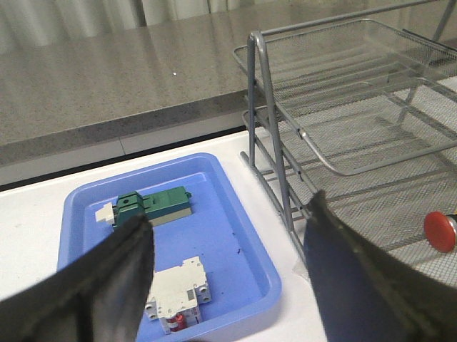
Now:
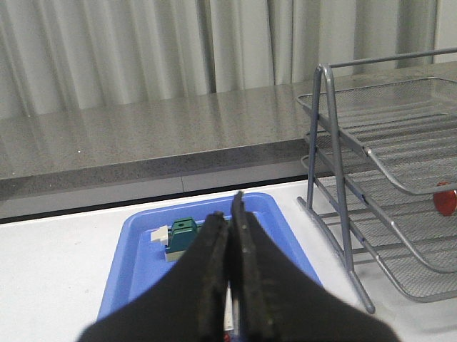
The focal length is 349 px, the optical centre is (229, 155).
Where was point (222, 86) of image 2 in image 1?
[152, 16]
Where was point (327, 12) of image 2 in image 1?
out of view
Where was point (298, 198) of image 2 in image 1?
[241, 153]
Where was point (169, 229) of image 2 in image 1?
[114, 206]
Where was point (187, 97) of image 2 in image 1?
[115, 35]
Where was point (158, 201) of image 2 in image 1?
[98, 168]
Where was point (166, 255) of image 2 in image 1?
hidden
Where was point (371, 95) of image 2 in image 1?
[307, 43]
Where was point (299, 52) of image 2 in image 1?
out of view
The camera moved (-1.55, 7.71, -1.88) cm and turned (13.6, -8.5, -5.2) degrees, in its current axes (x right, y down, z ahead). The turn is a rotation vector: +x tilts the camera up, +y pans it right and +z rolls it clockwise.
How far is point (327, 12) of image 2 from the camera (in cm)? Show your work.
Match in image 1: out of view, so can't triangulate
Depth by eye: about 124.2 cm
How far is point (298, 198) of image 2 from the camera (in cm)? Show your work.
Match in image 1: (241, 153)
Lens distortion: small
With the camera's turn undone = (241, 153) rotated by (-13.6, 8.5, 5.2) degrees = (291, 242)
Disparity in y = 242 - 198 = 44 px
Pixels from centre = 242 - 155 = 87 px
Depth = (focal length * move down - pixels from centre * move ahead) / disparity = (349 * 7.71 - 87 * (-1.88)) / 44 = (2690.79 - (-163.56)) / 44 = 2854.35 / 44 = 64.9 cm
